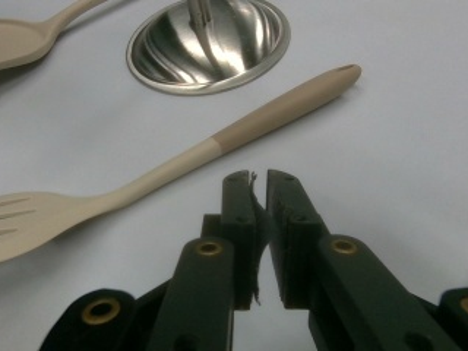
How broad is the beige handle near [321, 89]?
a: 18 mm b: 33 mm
a: 18 mm
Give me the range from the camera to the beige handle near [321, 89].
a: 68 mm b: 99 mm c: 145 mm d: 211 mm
d: 211 mm
